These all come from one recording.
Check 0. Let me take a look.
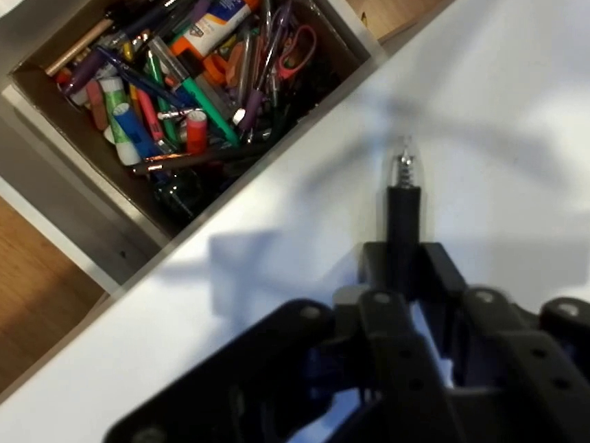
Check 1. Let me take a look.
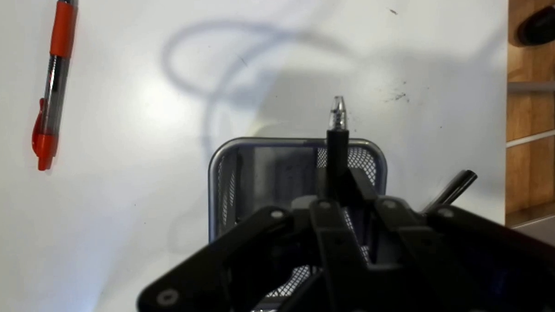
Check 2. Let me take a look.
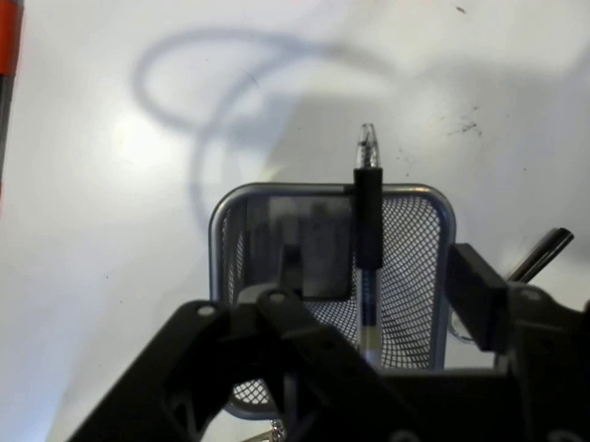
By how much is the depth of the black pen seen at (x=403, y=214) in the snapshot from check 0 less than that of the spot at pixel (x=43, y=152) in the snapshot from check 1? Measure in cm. 9.2 cm
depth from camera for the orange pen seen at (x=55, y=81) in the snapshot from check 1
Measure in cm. 25.0 cm
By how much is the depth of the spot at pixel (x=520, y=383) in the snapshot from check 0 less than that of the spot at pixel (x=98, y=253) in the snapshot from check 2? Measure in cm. 18.5 cm
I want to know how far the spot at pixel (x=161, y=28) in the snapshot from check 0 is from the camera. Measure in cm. 45.6 cm
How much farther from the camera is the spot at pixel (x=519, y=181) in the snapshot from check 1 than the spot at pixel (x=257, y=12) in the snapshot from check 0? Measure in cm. 68.8 cm
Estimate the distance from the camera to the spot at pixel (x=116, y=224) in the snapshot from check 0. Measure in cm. 53.7 cm
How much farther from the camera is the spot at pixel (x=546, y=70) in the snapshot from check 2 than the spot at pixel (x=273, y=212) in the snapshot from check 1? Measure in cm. 16.8 cm
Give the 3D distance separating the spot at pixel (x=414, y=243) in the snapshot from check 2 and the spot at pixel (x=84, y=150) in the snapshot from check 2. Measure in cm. 19.3 cm
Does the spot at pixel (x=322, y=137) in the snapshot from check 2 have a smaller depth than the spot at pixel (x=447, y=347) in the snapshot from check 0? no
